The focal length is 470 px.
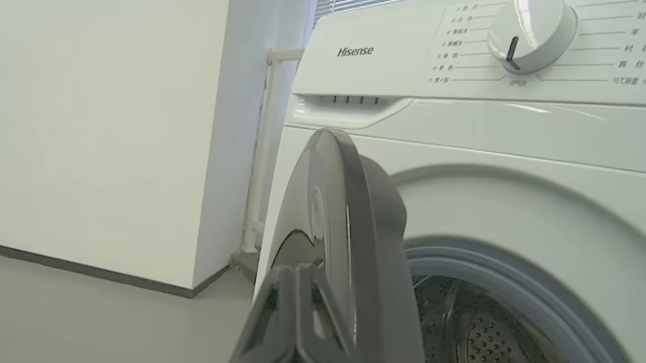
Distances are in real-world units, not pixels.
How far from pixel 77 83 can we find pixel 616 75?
160.0 centimetres

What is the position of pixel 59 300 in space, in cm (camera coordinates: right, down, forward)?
(-82.5, 37.4, 138.3)

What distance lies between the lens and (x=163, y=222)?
154.8cm

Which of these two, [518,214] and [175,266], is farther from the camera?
[175,266]

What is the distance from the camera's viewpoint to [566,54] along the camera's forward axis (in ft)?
1.019

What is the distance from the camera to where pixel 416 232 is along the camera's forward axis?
1.267 ft

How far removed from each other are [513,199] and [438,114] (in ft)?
0.280

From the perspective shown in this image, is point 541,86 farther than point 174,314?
No

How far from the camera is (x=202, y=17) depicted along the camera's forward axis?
144.8 centimetres

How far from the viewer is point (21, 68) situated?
1466 millimetres

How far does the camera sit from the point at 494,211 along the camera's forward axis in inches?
13.29

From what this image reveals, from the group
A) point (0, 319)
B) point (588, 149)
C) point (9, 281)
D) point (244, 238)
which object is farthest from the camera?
point (244, 238)

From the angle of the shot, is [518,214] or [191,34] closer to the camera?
[518,214]

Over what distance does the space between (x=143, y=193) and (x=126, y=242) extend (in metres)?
0.194

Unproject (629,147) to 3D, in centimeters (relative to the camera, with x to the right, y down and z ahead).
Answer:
(17.0, -1.9, 27.5)

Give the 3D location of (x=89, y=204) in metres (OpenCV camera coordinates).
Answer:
(-0.814, 0.080, 1.569)

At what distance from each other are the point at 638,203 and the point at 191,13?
1.427m

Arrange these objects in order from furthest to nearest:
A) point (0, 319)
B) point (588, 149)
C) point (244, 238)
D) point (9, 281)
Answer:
1. point (244, 238)
2. point (9, 281)
3. point (0, 319)
4. point (588, 149)

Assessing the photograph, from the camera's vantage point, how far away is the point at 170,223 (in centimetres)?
153.8

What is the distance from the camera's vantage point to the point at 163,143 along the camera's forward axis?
1.468 m

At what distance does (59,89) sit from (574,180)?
1641 mm

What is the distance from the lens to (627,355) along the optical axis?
0.903ft

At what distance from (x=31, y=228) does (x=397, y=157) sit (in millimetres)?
1659
